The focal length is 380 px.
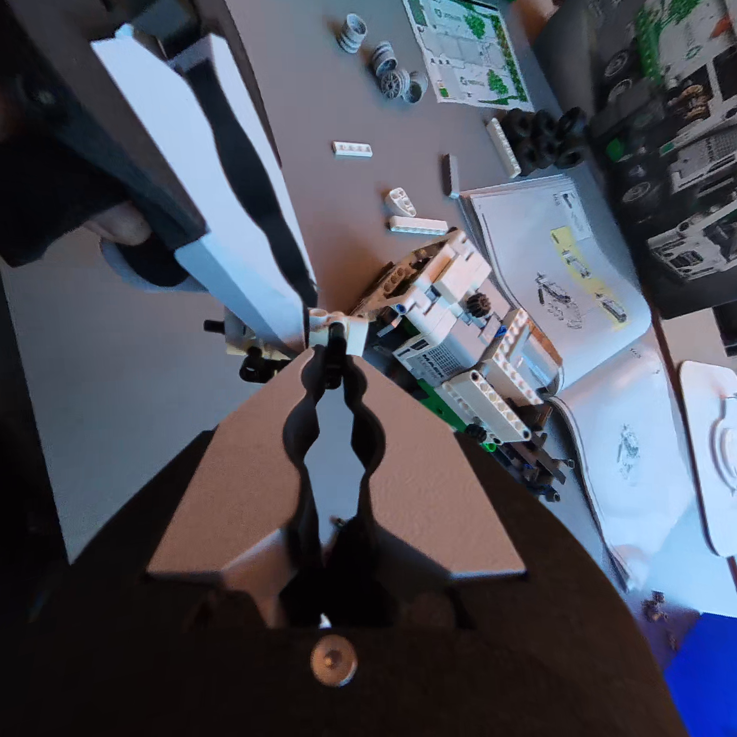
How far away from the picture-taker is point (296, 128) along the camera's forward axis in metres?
0.272

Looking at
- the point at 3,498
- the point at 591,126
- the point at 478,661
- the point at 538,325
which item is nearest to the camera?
the point at 478,661

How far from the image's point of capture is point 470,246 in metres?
0.238

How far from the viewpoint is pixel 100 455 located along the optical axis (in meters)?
0.166

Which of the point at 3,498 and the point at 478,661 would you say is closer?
the point at 478,661

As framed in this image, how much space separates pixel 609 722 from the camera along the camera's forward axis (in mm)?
43

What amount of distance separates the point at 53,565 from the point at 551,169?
0.530m

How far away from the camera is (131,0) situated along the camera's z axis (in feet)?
0.319

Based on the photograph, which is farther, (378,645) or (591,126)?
(591,126)

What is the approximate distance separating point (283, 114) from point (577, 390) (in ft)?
1.055

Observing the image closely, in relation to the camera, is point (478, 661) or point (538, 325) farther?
point (538, 325)

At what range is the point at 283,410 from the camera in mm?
101

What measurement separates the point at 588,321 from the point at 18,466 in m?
0.423

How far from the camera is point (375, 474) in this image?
0.268 feet

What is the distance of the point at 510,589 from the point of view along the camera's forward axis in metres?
0.061

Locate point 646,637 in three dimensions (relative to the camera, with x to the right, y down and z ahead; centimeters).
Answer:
(24.9, 24.5, 34.5)

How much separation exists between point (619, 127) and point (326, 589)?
52.9 cm

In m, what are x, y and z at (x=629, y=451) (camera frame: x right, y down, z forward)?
(0.248, 0.083, 0.382)

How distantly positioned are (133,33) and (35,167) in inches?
2.04

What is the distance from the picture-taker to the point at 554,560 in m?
0.066

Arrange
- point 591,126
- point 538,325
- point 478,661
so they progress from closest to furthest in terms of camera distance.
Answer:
1. point 478,661
2. point 538,325
3. point 591,126

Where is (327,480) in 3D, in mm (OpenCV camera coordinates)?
(-26, 69, 223)

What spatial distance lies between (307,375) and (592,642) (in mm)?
94
